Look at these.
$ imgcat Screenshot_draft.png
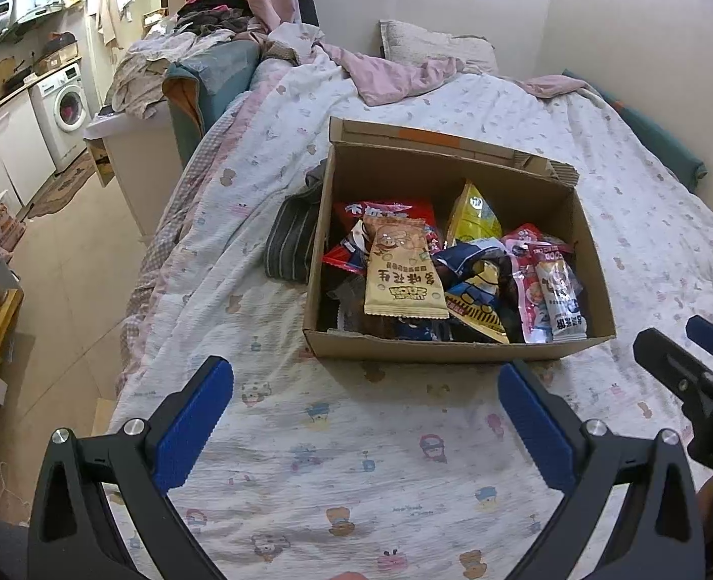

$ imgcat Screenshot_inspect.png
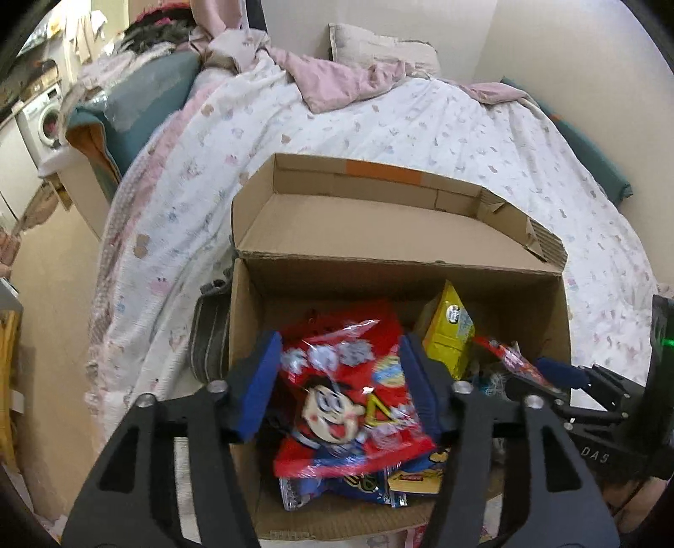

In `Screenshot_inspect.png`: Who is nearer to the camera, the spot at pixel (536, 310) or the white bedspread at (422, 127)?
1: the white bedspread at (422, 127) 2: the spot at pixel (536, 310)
2
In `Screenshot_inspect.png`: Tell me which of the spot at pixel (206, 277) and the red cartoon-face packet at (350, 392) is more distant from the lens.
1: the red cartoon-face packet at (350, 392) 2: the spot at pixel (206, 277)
2
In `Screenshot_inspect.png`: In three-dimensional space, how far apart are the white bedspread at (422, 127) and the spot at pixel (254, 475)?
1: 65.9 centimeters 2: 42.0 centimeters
1
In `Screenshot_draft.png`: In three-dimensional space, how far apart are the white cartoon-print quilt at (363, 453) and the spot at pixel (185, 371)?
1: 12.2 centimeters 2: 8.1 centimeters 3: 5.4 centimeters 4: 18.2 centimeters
4
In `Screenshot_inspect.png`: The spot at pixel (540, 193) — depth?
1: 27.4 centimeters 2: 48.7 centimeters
2
